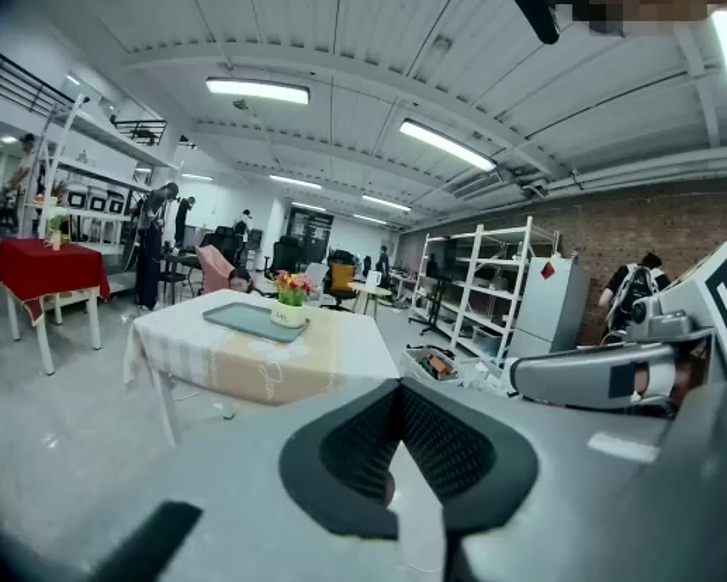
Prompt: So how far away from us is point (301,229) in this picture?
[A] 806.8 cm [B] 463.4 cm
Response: B

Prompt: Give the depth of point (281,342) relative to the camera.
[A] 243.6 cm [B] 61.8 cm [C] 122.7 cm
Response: B

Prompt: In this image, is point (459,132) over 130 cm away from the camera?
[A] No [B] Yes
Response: B

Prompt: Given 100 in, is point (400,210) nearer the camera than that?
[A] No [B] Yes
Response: A

